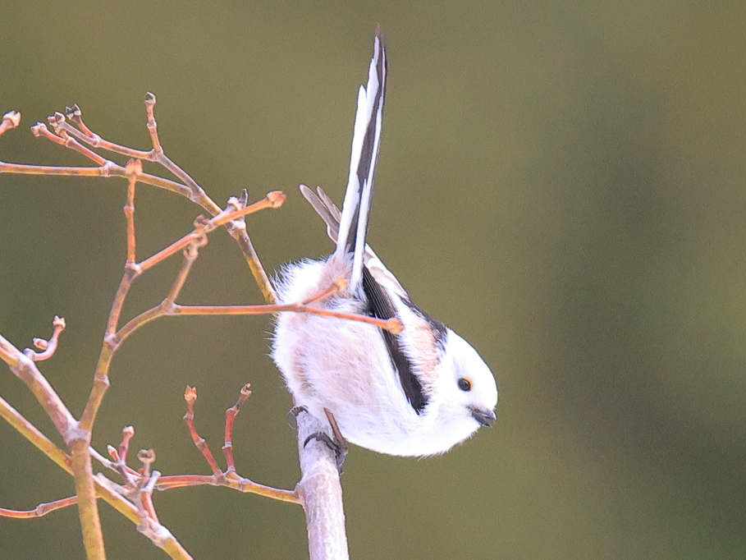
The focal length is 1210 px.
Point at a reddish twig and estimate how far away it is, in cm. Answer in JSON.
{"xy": [195, 433], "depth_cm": 33.5}
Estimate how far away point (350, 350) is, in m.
0.403
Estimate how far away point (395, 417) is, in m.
0.396
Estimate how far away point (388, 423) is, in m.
0.396
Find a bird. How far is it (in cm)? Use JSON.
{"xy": [373, 357], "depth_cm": 40.4}
